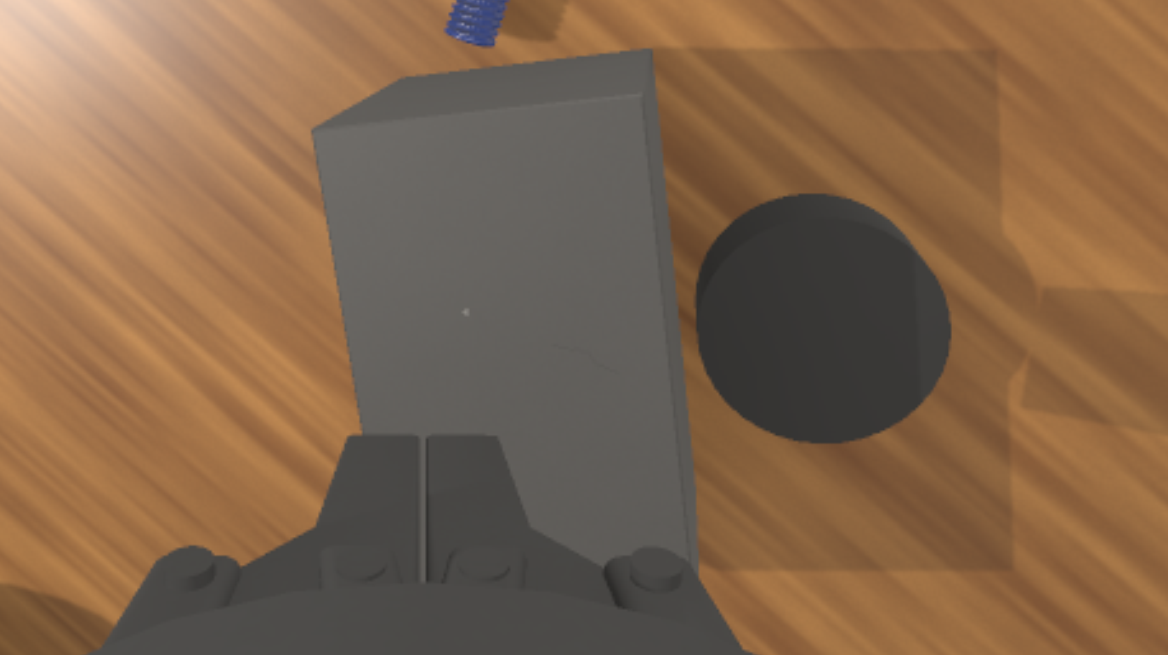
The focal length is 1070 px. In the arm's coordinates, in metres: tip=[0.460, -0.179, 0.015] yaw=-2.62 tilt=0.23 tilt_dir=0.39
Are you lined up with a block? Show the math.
Block: at (521, 289)
Spot straight below the gripper: (476, 382)
Gap right in the picture: about 0.006 m
Gap up in the picture: about 0.016 m
Picture right, in the arm's axes = (cos(yaw), sin(yaw)) = (cos(-2.62), sin(-2.62)) = (-0.867, -0.498)
Picture up, in the arm's axes = (-sin(yaw), cos(yaw)) = (0.498, -0.867)
Move = gap right * picture right + gap up * picture up = 0.006 * (-0.867, -0.498) + 0.016 * (0.498, -0.867) = (0.003, -0.017) m
Goal = tip + move = (0.460, -0.179) + (0.003, -0.017) = (0.463, -0.196) m
Length of the move = sqrt(0.003^2 + (-0.017)^2) = 0.017 m
Lined up (within 0.02 m)? 0.017 < 0.02, so yes
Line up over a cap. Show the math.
Cap: at (819, 319)
Spot straight below the gripper: (476, 382)
Gap right in the picture: about 0.052 m
Gap up in the picture: about 0.001 m
Picture right, in the arm's axes = (cos(yaw), sin(yaw)) = (cos(-2.62), sin(-2.62)) = (-0.867, -0.498)
Picture up, in the arm's axes = (-sin(yaw), cos(yaw)) = (0.498, -0.867)
Move = gap right * picture right + gap up * picture up = 0.052 * (-0.867, -0.498) + 0.001 * (0.498, -0.867) = (-0.045, -0.027) m
Goal = tip + move = (0.460, -0.179) + (-0.045, -0.027) = (0.415, -0.206) m
Length of the move = sqrt((-0.045)^2 + (-0.027)^2) = 0.052 m
Lined up already (within 0.02 m)? 0.052 >= 0.02, so no
